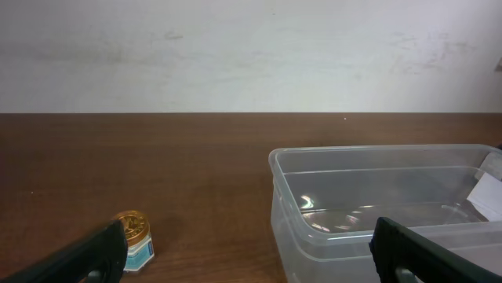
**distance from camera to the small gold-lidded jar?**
0.249 m

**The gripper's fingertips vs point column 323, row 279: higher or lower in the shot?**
Higher

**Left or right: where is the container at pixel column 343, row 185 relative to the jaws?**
Right

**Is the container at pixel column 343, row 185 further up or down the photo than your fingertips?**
Up

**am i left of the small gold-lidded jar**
No

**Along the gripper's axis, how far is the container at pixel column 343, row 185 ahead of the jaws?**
0.203 m

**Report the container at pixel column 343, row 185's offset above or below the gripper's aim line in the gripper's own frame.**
Down: 0.126 m

